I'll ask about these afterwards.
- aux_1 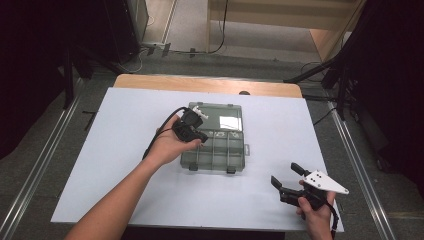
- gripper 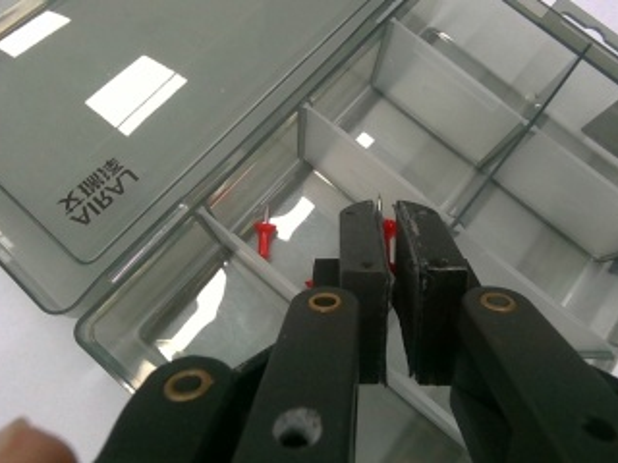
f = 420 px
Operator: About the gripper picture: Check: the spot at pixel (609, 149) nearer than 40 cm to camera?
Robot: Yep.
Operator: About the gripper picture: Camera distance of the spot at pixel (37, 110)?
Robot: 18.2 cm.
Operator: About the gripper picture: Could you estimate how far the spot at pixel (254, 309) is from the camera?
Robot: 16.3 cm.
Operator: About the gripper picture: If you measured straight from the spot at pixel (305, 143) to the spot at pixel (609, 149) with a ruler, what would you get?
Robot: 13.9 cm.
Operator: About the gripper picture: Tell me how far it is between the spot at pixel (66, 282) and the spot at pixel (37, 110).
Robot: 7.5 cm.
